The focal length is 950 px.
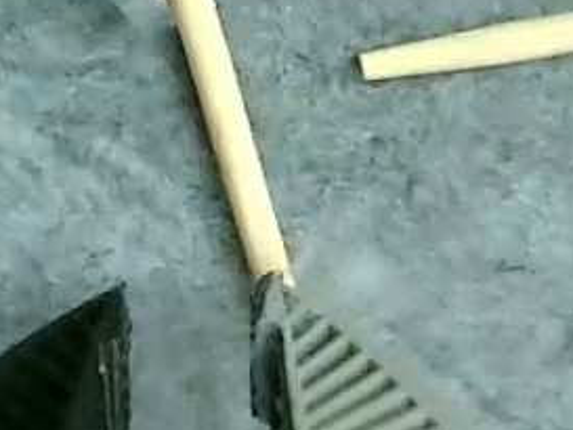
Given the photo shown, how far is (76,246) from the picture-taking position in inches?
5.47

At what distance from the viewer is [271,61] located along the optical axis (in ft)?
0.456

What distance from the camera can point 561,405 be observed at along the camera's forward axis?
5.81 inches

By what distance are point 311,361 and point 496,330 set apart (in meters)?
0.046

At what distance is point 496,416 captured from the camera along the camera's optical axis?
0.150 m

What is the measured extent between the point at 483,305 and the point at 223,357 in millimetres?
40

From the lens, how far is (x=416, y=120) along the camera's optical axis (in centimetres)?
14.1

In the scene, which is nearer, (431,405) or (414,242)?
(431,405)

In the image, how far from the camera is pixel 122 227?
139mm

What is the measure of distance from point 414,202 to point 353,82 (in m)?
0.020

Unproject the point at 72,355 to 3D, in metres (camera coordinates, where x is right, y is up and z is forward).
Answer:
(-0.026, -0.017, 0.116)

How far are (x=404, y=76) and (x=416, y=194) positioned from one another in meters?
0.017

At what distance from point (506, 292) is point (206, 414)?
4.9 centimetres

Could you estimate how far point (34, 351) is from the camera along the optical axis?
0.381 ft

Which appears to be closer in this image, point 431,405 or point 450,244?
point 431,405

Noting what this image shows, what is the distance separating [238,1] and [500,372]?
0.218 feet

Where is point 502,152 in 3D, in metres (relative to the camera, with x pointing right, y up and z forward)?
(0.031, 0.009, 0.143)

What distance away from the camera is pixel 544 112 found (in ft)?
0.465

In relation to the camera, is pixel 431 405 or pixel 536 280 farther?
pixel 536 280

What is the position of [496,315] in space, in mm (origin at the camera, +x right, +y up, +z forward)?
(31, -15, 148)

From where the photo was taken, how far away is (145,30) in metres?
0.136
